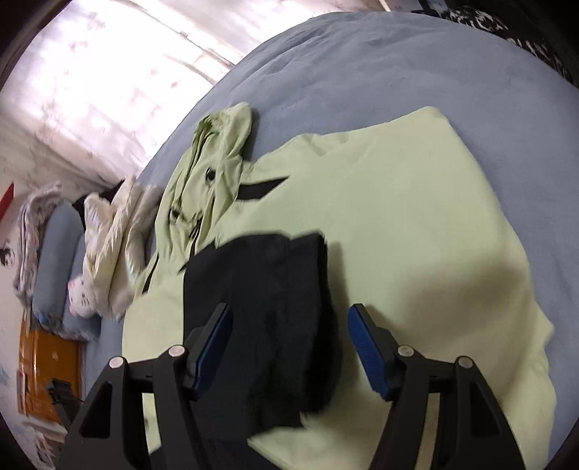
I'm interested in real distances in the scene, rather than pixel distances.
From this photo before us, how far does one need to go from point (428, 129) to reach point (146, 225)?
0.509 m

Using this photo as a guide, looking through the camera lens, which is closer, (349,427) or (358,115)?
(349,427)

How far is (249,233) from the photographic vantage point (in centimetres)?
18.8

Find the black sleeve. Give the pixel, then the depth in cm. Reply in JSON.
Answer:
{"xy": [268, 307], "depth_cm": 15.2}

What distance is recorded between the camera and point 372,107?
18.0 cm

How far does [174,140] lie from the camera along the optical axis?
68.8 cm

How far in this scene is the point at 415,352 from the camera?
2.66 inches

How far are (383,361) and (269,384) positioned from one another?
9.5 centimetres

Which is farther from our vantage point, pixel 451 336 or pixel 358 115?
pixel 358 115

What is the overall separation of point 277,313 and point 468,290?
11.9 cm

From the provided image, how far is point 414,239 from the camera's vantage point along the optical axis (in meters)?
0.114

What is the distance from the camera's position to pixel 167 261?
29.6cm

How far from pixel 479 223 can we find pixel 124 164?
4.765 ft

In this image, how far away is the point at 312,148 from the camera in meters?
0.200

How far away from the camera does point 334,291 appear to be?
138 mm

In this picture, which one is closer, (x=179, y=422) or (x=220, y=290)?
(x=179, y=422)

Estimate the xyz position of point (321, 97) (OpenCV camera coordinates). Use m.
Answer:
(0.040, -0.197, 0.235)

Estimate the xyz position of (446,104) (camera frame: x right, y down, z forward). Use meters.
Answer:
(0.139, -0.130, 0.128)
